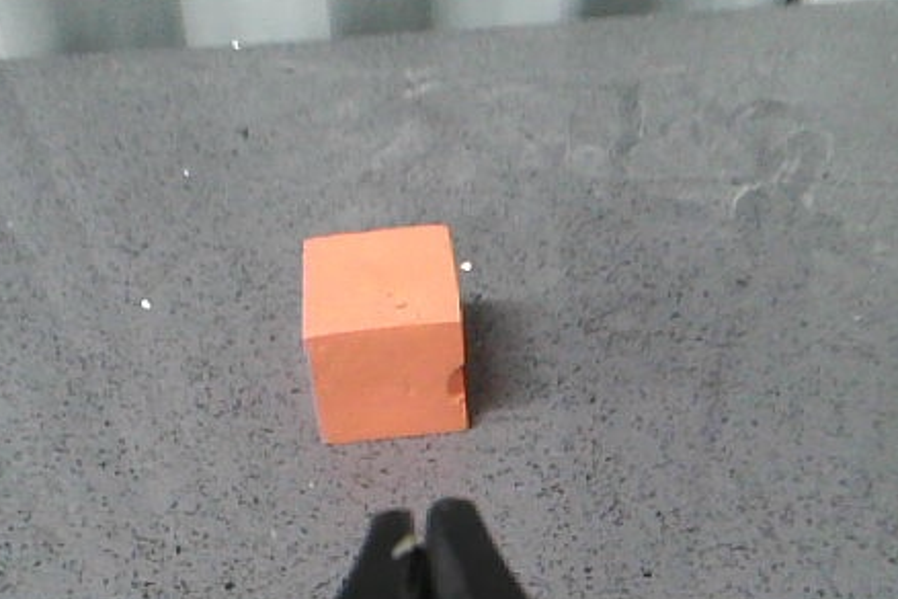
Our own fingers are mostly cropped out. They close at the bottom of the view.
(1) Exercise: find the lateral displacement from the fingertips to the orange cube. I need it in inches. Tell me briefly.
Solution: Just about 0.7 inches to the left.
(2) how far forward must the claw go to be level with the orange cube
I need it in inches. Tell me briefly.
Solution: Roughly 10.0 inches ahead of the tips.
